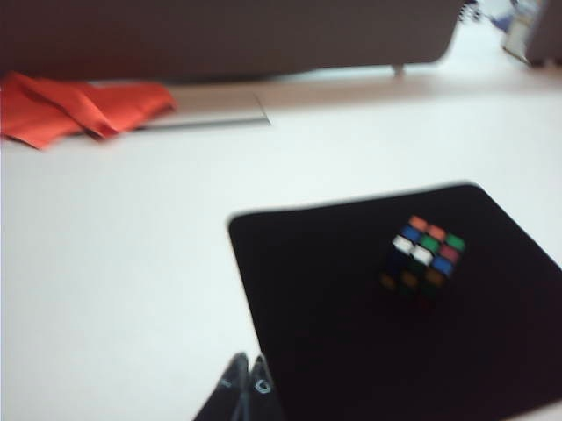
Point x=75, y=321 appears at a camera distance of 37.0 cm.
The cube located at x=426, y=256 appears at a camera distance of 38.4 cm.
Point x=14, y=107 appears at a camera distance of 59.4 cm.
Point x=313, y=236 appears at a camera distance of 47.2 cm.
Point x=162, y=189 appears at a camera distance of 51.3 cm.
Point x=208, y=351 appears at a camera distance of 36.0 cm.
